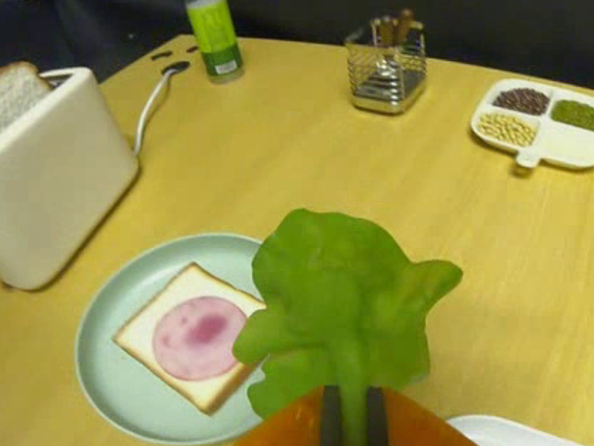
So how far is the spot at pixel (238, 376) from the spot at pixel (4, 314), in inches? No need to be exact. Estimated: 12 in.
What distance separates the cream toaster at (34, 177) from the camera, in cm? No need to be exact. Approximately 39 cm.
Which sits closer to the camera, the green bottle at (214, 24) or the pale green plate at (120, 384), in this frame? The closer one is the pale green plate.
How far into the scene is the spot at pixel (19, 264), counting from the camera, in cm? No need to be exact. Roughly 39 cm.
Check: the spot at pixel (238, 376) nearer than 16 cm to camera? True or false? False
